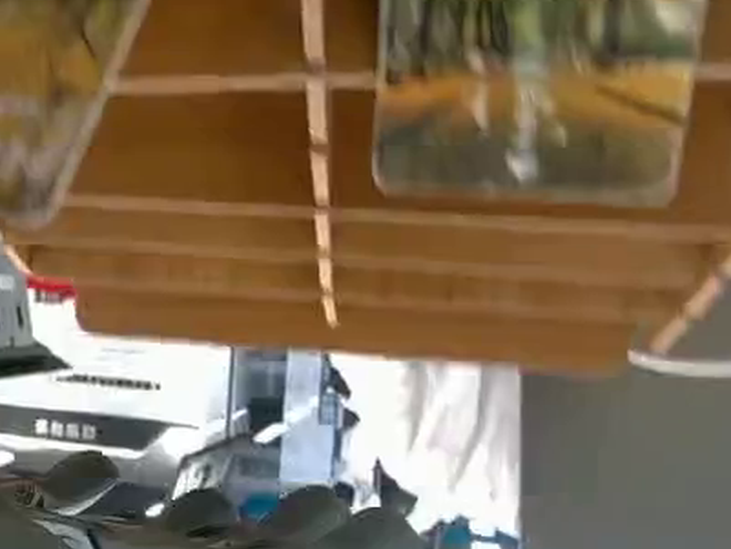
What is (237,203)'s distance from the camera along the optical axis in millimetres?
209

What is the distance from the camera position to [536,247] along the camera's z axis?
0.229 m

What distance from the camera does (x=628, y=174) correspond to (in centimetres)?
15.7

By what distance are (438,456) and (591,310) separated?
0.630 metres

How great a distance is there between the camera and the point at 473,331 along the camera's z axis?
270 mm

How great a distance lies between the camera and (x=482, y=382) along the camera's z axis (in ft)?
2.811

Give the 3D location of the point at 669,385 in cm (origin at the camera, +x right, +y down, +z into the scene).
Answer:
(10.7, 4.1, 31.1)

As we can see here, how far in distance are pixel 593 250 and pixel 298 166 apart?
0.083 metres

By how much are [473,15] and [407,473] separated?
76.3 cm

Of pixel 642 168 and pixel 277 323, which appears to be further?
pixel 277 323

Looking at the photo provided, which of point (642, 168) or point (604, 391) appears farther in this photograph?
point (604, 391)

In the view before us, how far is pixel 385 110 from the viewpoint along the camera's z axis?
0.517 ft

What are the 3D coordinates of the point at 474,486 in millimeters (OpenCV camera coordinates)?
(112, 226, 870)

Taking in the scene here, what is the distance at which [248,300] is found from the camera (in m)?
0.272

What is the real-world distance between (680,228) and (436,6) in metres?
0.087

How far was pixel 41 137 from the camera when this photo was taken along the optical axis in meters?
0.121

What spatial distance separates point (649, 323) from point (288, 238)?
0.112 m

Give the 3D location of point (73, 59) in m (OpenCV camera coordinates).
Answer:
(-0.050, -0.037, 0.131)

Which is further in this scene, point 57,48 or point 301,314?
point 301,314

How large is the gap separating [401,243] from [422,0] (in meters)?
0.085

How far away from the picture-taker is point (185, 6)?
0.168 meters
